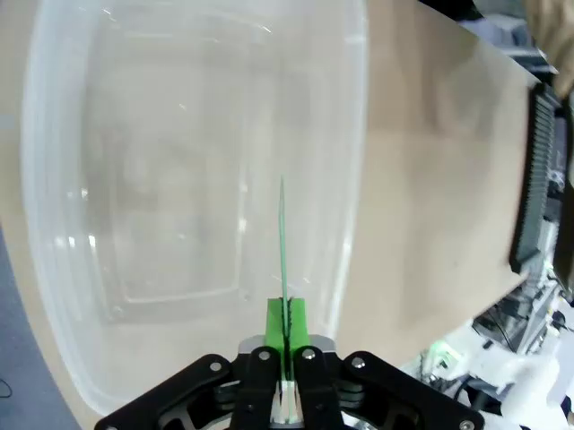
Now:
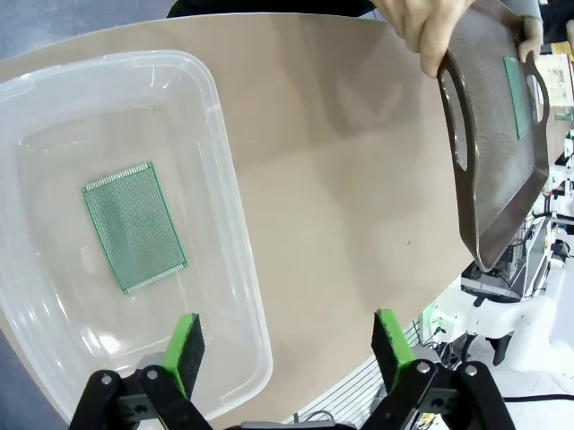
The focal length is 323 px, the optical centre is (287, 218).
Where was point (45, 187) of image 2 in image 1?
[117, 71]
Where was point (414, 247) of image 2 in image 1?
[458, 269]
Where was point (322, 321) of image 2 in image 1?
[361, 320]
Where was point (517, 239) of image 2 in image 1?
[525, 296]
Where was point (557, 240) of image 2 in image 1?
[557, 310]
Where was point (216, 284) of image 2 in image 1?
[275, 246]
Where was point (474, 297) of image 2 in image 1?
[484, 340]
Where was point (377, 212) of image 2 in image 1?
[438, 221]
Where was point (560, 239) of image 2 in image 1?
[559, 310]
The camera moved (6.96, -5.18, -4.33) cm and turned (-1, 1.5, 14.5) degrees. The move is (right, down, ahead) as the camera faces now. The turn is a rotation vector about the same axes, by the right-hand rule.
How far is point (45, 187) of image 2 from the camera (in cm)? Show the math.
In image 1: (117, 71)
Lens distortion: too large to triangulate
Depth by eye ≈ 25.0 cm
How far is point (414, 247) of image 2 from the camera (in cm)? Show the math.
In image 1: (458, 269)
Lens distortion: too large to triangulate
Depth by eye ≈ 59.5 cm
